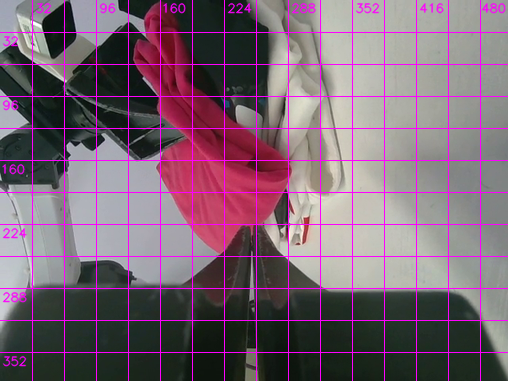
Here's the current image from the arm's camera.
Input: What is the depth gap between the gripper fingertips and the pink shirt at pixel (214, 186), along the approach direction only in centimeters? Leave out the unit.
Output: 8.3
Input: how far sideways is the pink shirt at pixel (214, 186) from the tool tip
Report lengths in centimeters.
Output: 3.1 left
